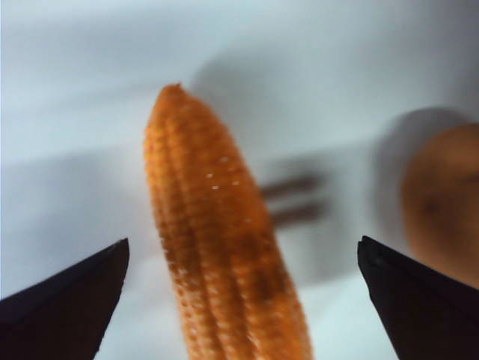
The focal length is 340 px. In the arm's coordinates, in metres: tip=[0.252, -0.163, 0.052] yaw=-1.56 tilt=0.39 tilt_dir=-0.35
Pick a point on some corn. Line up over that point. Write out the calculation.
Corn: at (225, 248)
Spot straight below the gripper: (244, 249)
Error right in the picture ≈ -0.010 m
Error up in the picture ≈ 0.006 m
Picture right, in the arm's axes = (cos(yaw), sin(yaw)) = (cos(-1.56), sin(-1.56)) = (0.011, -1.000)
Picture up, in the arm's axes = (-sin(yaw), cos(yaw)) = (1.000, 0.011)
Move = error right × picture right + error up × picture up = -0.010 × (0.011, -1.000) + 0.006 × (1.000, 0.011) = (0.006, 0.010) m
Goal = tip + move = (0.252, -0.163) + (0.006, 0.010) = (0.258, -0.153) m
Distance to move = √(0.006² + 0.010²) = 0.012 m
Already lined up (within 0.02 m)? 0.012 < 0.02, so yes
